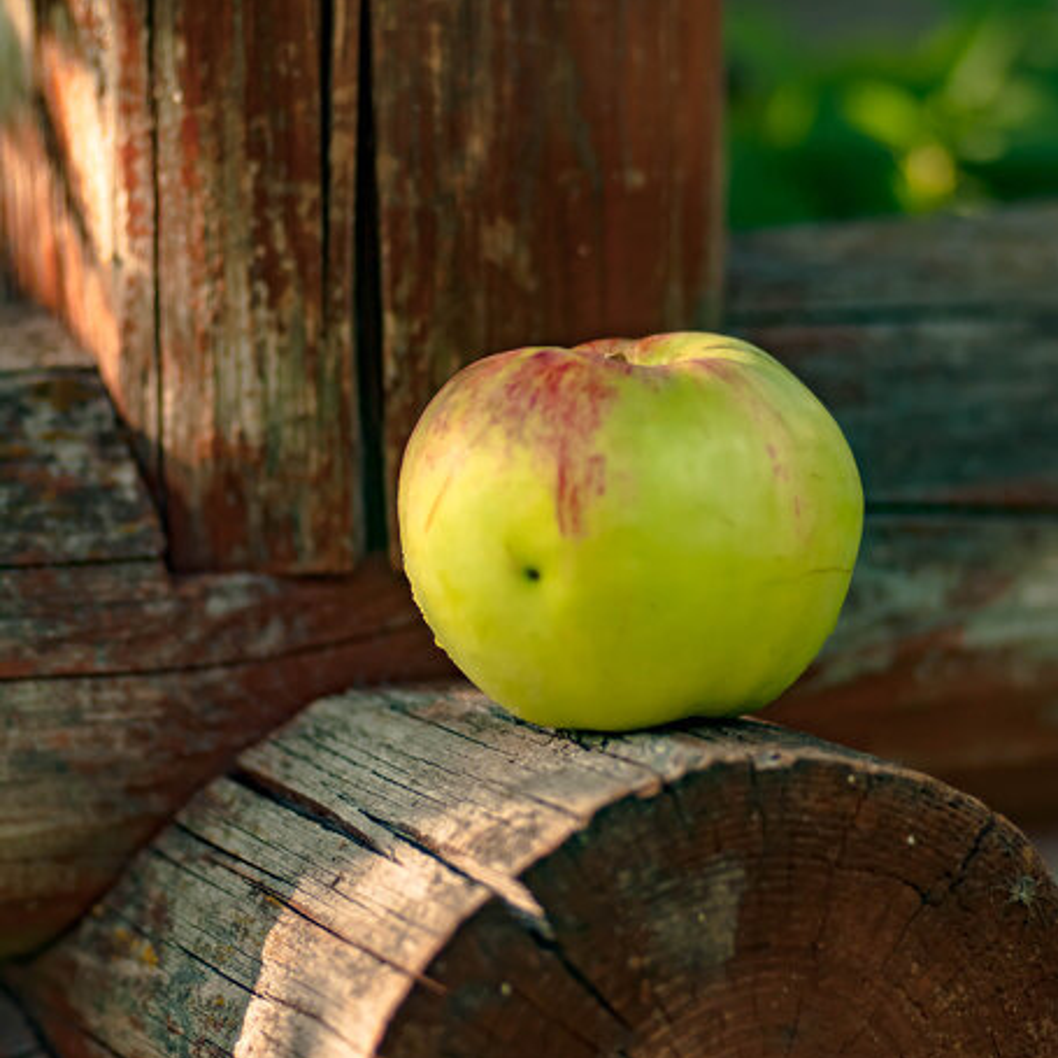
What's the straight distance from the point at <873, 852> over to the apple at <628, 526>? distance from the point at <873, 852> to the apple at <628, 526> is roughly 7.0cm
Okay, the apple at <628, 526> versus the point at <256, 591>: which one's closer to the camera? Of the apple at <628, 526> and the point at <256, 591>, nearest the camera position is the apple at <628, 526>.
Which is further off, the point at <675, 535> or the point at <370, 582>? Ranking the point at <675, 535> and the point at <370, 582> by depth, the farther comes out as the point at <370, 582>.
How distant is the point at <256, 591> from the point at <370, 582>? Measured point to point, the point at <370, 582> and the point at <256, 591> are 2.5cm apart.
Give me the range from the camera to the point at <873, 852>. Looking through the camera, the point at <873, 852> is about 54.6cm away.
